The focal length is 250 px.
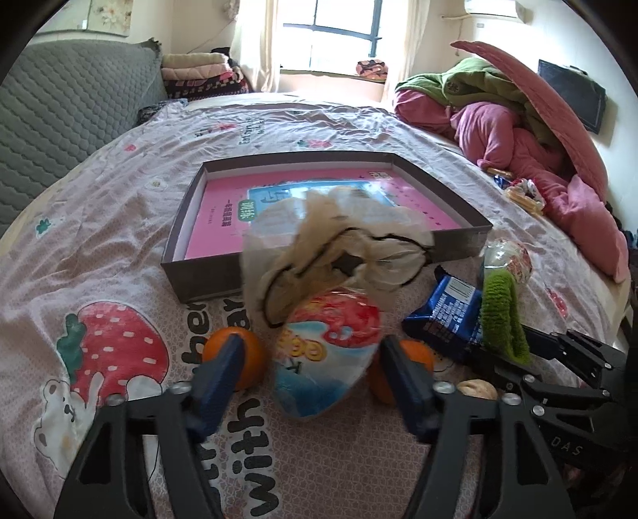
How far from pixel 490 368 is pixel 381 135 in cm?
59.4

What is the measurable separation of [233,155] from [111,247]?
0.912ft

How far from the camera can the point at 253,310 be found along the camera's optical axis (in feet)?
0.445

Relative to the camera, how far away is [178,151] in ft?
1.286

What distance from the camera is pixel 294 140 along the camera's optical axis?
46.3 cm

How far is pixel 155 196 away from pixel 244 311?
23.2cm

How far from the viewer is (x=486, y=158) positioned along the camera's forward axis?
52.3 centimetres

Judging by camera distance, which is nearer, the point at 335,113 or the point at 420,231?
the point at 420,231

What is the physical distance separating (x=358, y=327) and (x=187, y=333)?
114 millimetres

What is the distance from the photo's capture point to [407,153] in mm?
485

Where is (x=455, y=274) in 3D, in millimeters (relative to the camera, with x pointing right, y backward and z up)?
(130, -202, -1)

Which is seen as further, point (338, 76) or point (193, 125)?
point (338, 76)

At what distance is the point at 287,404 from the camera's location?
0.098 meters

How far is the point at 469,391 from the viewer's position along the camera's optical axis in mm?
112

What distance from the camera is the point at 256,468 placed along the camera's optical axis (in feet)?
0.309

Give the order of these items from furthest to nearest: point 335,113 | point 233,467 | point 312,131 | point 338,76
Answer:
point 338,76
point 335,113
point 312,131
point 233,467

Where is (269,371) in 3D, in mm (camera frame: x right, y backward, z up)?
(-28, -139, -58)
